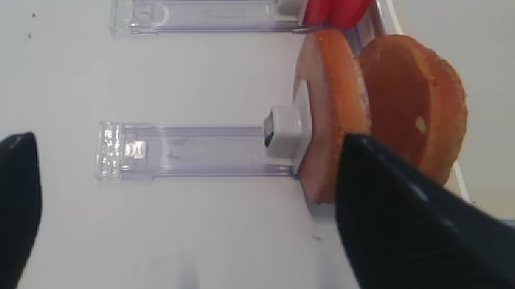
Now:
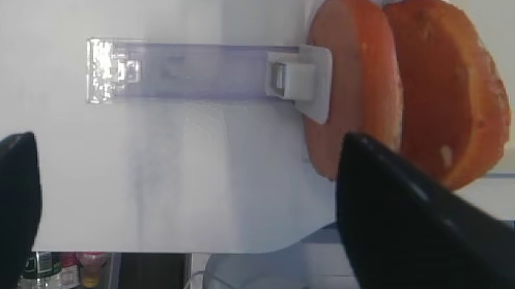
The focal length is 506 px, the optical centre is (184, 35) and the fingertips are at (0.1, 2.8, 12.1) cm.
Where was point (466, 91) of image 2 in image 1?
[416, 65]
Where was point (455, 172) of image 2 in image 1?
[431, 134]
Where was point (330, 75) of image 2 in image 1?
[308, 100]
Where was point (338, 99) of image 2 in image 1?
[318, 118]
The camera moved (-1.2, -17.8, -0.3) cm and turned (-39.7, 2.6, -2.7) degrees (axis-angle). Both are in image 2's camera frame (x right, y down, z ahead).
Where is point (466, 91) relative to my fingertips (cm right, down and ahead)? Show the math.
In image 1: (416, 65)
Lens distortion: small
Without the rotation = (416, 65) rotated by (39.7, -2.6, 2.7) degrees = (444, -318)
Shift in y = -318 − 91 = -409 px
Pixels from centre = -318 − 35 = -353 px
Depth = (focal length × move down − pixels from centre × move ahead) ÷ shift = (506 × (-17.8) − (-353) × (-0.3)) ÷ (-409) = (-9006.8 − 105.9) ÷ (-409) = -9112.7 ÷ (-409) = 22.3 cm
Right of the camera = (x − centre x) × depth ÷ focal length = (466 − 184) × 22.3 ÷ 506 = 12.4 cm
Down from the camera = (y − centre y) × depth ÷ focal length = (91 − 35) × 22.3 ÷ 506 = 2.5 cm
From the fingertips = (right, down, depth) − fingertips = (12.4, 2.5, 22.3) − (0.1, 2.8, 12.1) = (12.3, -0.3, 10.2) cm
Between the fingers? no
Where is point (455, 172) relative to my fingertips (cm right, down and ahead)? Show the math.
In image 1: (431, 134)
Lens distortion: small
Without the rotation = (431, 134) rotated by (39.7, -2.6, 2.7) degrees = (431, -226)
Shift in y = -226 − 172 = -398 px
Pixels from centre = -226 − 35 = -261 px
Depth = (focal length × move down − pixels from centre × move ahead) ÷ shift = (506 × (-17.8) − (-261) × (-0.3)) ÷ (-398) = (-9006.8 − 78.3) ÷ (-398) = -9085.1 ÷ (-398) = 22.8 cm
Right of the camera = (x − centre x) × depth ÷ focal length = (455 − 184) × 22.8 ÷ 506 = 12.2 cm
Down from the camera = (y − centre y) × depth ÷ focal length = (172 − 35) × 22.8 ÷ 506 = 6.2 cm
From the fingertips = (right, down, depth) − fingertips = (12.2, 6.2, 22.8) − (0.1, 2.8, 12.1) = (12.1, 3.4, 10.7) cm
Between the fingers? no
